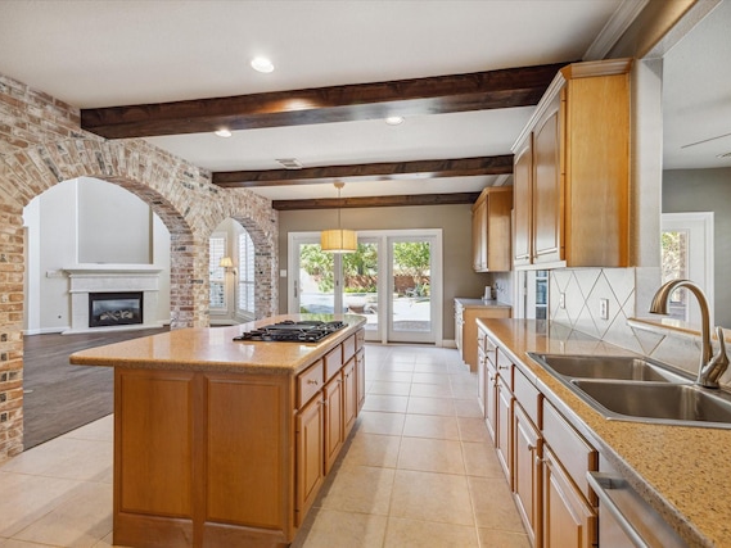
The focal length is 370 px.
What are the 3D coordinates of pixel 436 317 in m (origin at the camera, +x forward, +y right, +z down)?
(6.40, 1.25, 0.77)

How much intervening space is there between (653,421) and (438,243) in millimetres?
5404

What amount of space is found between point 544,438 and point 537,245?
4.03ft

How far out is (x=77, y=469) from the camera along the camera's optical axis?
2.49m

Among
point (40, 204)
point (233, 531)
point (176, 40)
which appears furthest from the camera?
point (40, 204)

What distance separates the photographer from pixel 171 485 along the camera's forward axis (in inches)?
68.8

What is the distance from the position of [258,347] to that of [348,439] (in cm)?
132

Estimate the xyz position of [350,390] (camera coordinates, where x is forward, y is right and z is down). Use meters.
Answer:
(2.77, -0.11, 0.88)

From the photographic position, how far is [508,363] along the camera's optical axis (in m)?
2.04

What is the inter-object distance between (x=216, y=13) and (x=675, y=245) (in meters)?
3.38

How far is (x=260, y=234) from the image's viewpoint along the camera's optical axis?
21.2ft

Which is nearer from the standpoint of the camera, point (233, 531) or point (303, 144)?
point (233, 531)

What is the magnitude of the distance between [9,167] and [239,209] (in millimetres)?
3037

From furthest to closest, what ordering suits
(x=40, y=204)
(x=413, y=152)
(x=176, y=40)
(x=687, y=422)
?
(x=40, y=204) → (x=413, y=152) → (x=176, y=40) → (x=687, y=422)

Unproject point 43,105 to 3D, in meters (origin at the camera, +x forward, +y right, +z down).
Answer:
(2.77, -2.38, -1.25)

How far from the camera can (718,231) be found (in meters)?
2.57

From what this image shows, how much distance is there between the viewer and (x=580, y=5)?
173 centimetres

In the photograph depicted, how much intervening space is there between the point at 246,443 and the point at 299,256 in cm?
538

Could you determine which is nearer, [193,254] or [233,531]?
[233,531]

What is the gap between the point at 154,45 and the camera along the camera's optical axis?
85.5 inches

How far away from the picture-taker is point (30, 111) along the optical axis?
8.78 feet

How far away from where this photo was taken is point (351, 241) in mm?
4612

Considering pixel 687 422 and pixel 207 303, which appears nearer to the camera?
pixel 687 422
